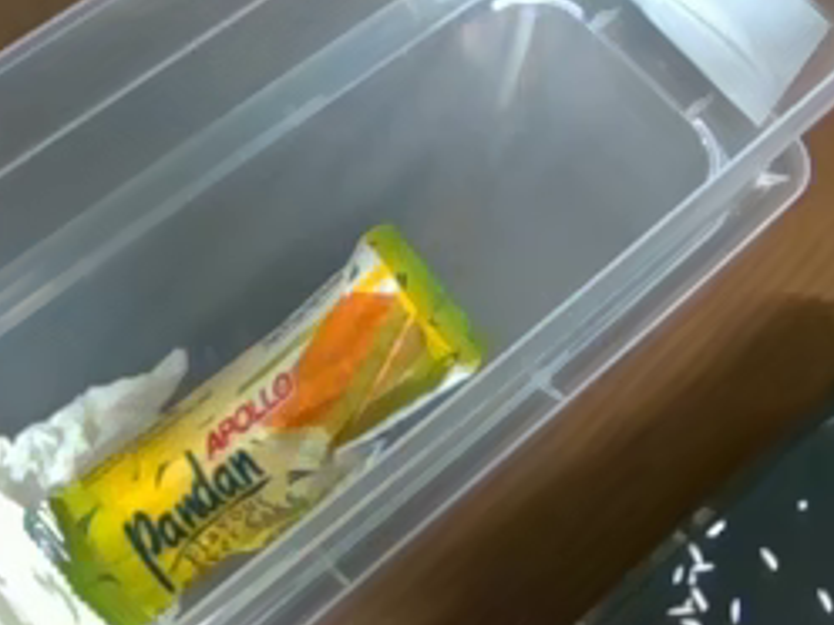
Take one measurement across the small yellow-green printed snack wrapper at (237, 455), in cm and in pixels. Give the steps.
Actual size ≈ 13.1 cm
Edge pixels: (76, 590), (438, 289)
Apparent size = sqrt((438 - 76)^2 + (590 - 289)^2) = 471 px
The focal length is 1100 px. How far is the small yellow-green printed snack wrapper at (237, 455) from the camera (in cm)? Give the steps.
Distance = focal length * actual size / apparent size = 1100 * 13.1 / 471 = 30.6 cm
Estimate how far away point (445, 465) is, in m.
0.294
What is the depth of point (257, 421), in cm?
30.9
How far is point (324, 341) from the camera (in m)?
0.318
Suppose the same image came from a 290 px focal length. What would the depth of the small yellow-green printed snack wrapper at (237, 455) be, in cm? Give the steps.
Distance = focal length * actual size / apparent size = 290 * 13.1 / 471 = 8.1 cm
